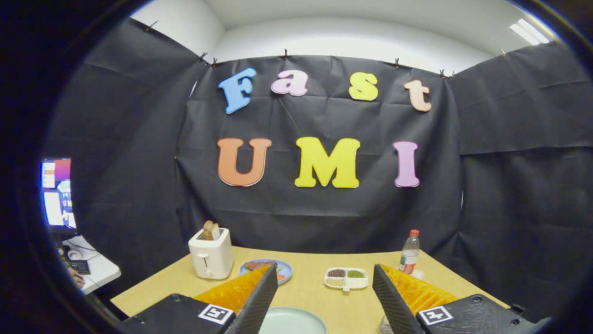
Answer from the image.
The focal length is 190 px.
Prompt: Say which is nearer to the lens: the spot at pixel (420, 57) or the spot at pixel (456, 228).
Response: spot at pixel (456, 228)

Prompt: Determine the distance from the spot at pixel (486, 253) to the spot at pixel (336, 261). I need it in centimetres. No need to be exact. Just the number.
Response: 83

Prompt: What's the depth of the spot at pixel (409, 212) in this frame? I need it in centimetres. No need to be exact. Just the number.
Response: 93

